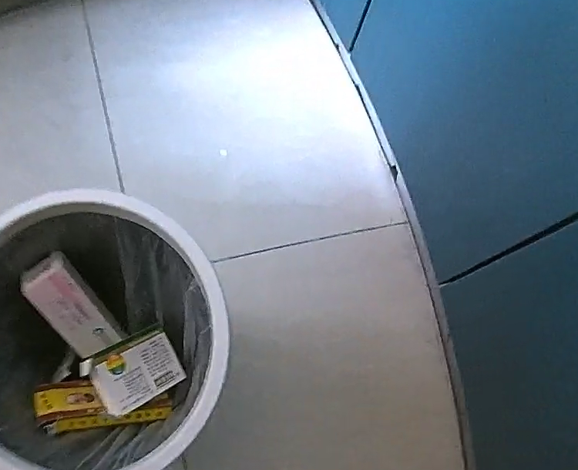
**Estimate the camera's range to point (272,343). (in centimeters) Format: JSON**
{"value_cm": 59.0}

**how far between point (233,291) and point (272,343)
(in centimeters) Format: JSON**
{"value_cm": 8.1}

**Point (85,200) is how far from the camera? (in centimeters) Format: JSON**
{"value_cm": 37.1}

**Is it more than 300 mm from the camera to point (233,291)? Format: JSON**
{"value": true}

